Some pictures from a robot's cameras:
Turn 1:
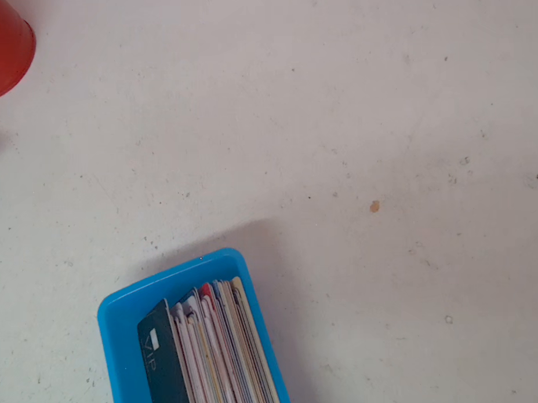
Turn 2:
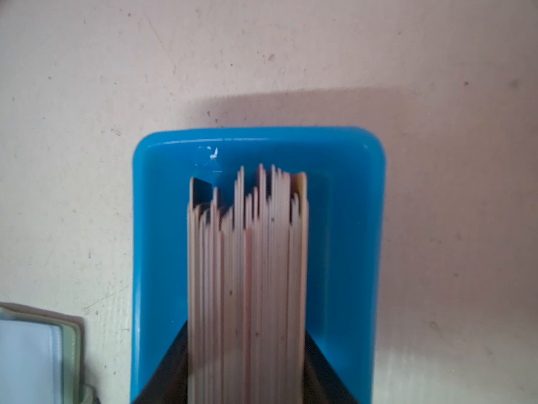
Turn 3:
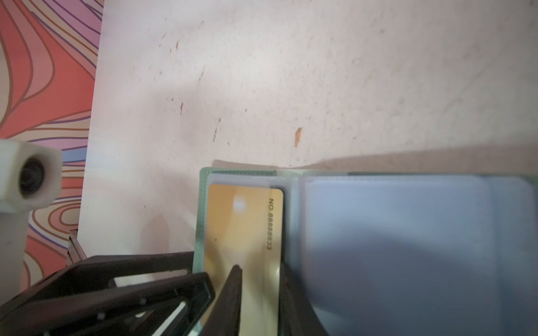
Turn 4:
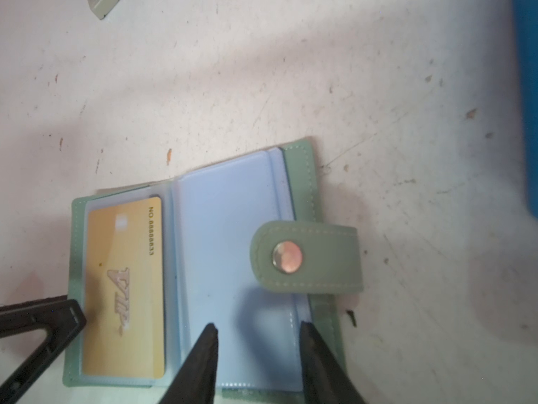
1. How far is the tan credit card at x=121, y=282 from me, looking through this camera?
12.9 cm
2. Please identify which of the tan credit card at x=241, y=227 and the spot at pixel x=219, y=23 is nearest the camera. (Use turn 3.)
The tan credit card at x=241, y=227
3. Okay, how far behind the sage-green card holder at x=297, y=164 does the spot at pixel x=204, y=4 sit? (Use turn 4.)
3.8 cm
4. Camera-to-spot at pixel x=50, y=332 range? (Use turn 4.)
10.7 cm
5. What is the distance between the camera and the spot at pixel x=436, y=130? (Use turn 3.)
6.9 cm
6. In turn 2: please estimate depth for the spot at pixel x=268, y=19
12.0 cm
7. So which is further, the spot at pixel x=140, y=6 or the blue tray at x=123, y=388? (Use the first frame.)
The spot at pixel x=140, y=6
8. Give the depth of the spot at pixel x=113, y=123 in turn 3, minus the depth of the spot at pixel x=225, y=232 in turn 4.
17.0 cm
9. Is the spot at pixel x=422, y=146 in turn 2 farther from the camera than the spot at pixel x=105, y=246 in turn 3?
No
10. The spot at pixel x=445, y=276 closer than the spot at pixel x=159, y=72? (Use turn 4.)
Yes
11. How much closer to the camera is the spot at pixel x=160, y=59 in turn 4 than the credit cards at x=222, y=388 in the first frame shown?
4.3 cm
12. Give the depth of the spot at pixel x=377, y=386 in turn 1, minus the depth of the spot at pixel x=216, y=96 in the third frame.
8.4 cm
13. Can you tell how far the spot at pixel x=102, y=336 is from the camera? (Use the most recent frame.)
12.9 cm
